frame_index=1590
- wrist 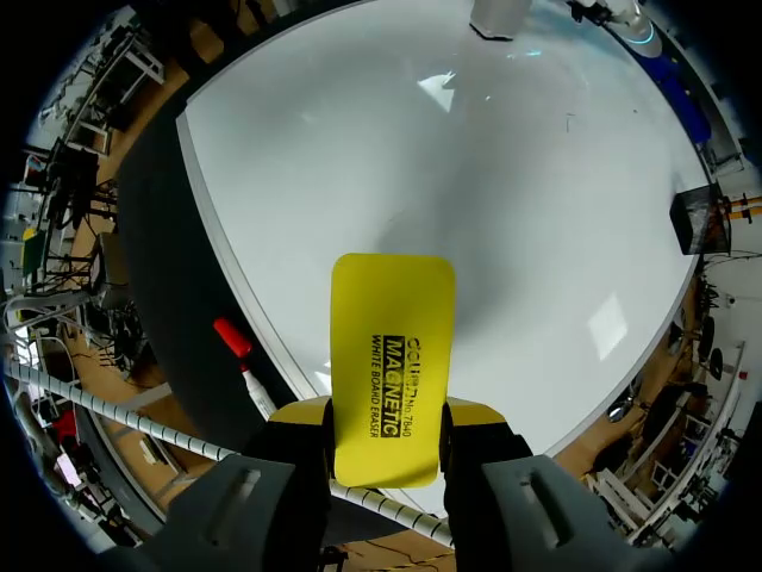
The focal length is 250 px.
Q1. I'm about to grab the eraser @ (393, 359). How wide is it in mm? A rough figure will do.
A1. 45mm

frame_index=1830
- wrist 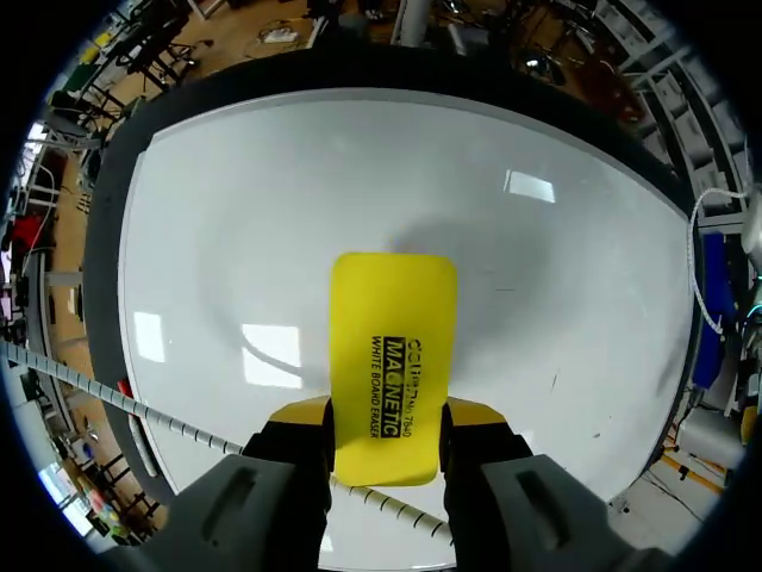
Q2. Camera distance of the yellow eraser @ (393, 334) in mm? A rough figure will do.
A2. 87mm

